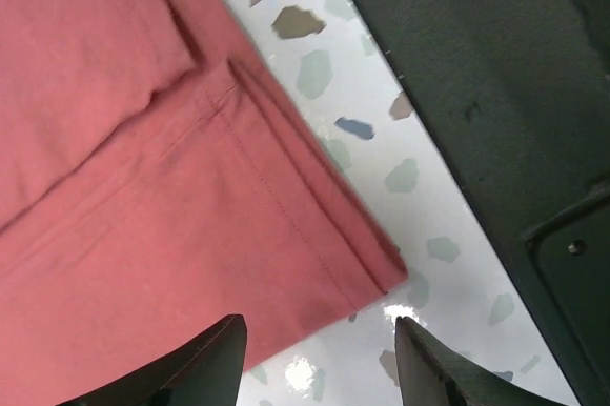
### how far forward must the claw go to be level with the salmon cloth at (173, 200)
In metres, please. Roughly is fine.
0.06 metres.

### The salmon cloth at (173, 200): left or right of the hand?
Left.

